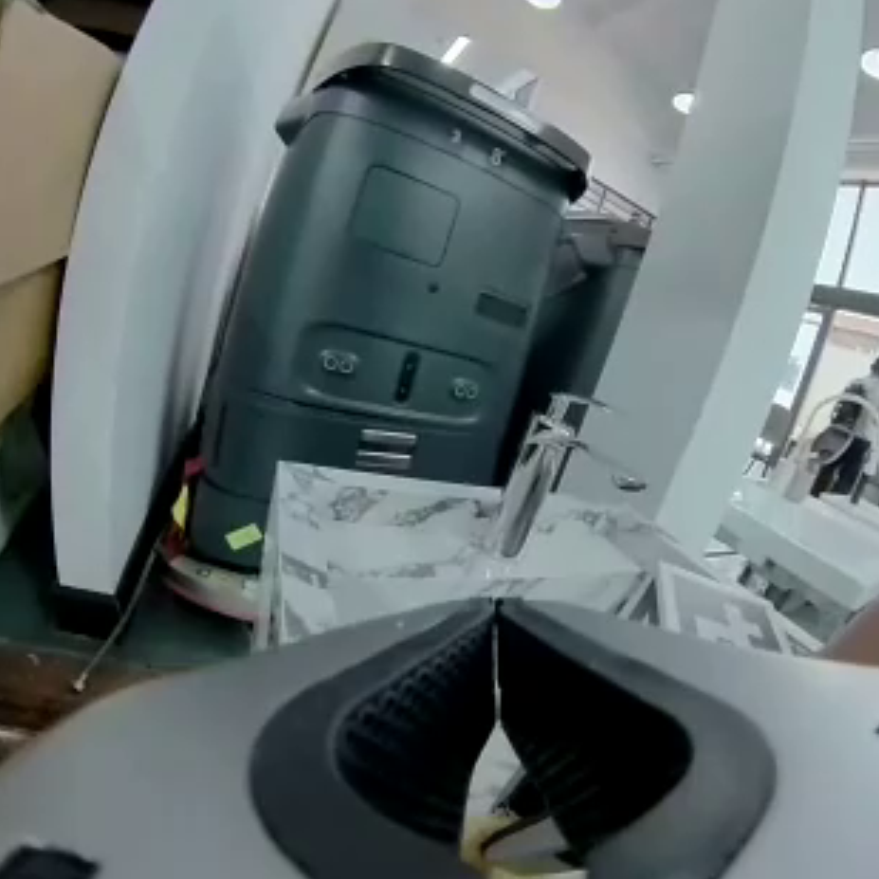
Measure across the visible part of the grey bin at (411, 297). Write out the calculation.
True size: about 52.5 cm
Opposite edges: (235, 286), (524, 364)
Size in pixels = sqrt((524 - 235)^2 + (364 - 286)^2) = 299 px
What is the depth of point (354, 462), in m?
0.699
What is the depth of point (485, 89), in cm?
56.5
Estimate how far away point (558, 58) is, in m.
4.153
